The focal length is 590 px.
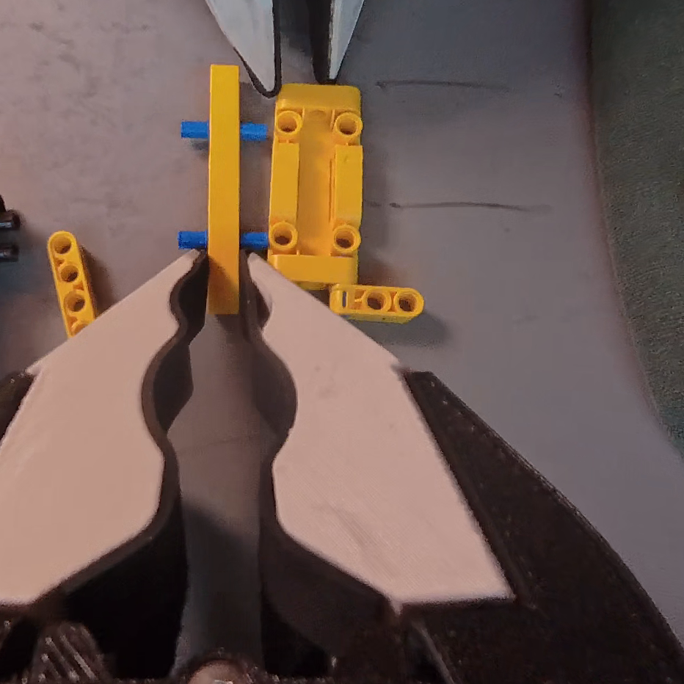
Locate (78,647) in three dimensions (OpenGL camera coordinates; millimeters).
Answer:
(-27, -30, -55)

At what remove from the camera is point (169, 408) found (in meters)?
0.099

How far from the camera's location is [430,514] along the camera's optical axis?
78 millimetres

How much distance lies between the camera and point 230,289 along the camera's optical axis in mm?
150

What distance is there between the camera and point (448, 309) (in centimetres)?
16.4

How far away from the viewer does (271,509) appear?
0.249 ft

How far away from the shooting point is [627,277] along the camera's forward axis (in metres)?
0.172

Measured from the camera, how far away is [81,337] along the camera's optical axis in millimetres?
97

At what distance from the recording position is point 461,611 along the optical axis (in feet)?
0.222

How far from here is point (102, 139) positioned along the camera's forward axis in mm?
157
